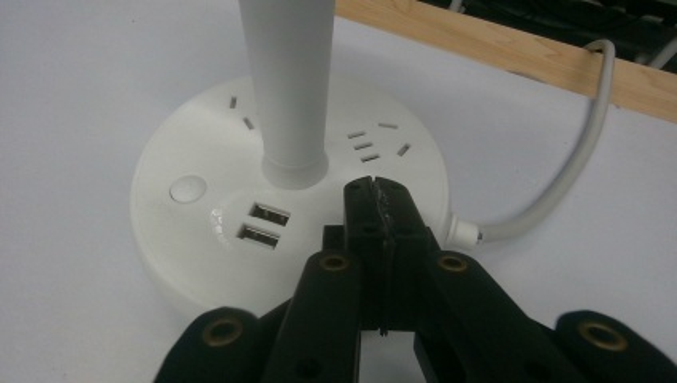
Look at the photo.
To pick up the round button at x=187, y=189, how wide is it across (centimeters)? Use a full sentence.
The true width of the round button at x=187, y=189 is 1.2cm.

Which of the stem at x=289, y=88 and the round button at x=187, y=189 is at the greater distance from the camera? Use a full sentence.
Given the stem at x=289, y=88 and the round button at x=187, y=189, the farther one from the lens is the round button.

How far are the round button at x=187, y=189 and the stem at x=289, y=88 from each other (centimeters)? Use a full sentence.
The 3D distance between the round button at x=187, y=189 and the stem at x=289, y=88 comes to 5.6cm.

